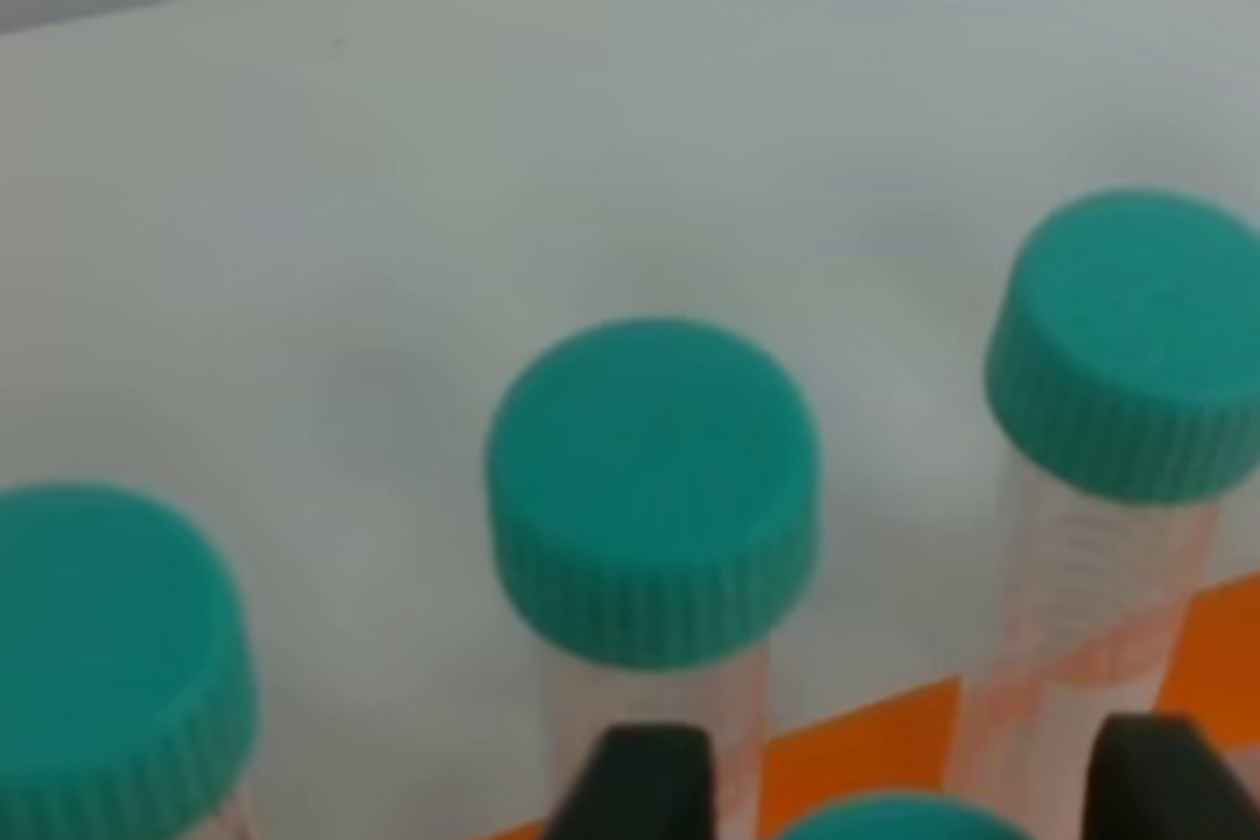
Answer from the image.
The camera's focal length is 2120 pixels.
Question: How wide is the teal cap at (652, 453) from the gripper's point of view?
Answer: Around 0.8 inches, I'd say.

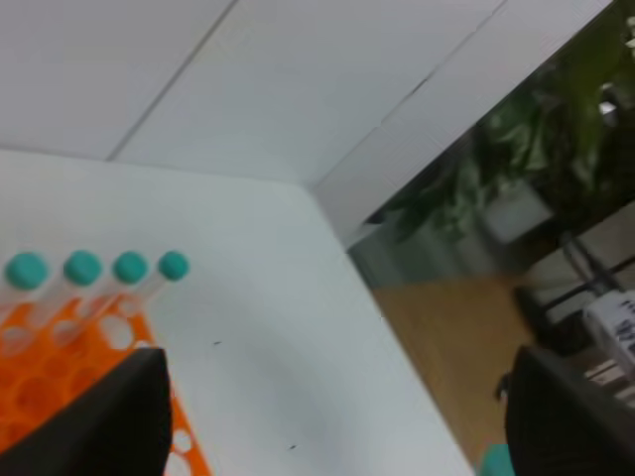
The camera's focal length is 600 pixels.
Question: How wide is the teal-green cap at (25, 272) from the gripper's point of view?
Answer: Around 0.8 inches, I'd say.

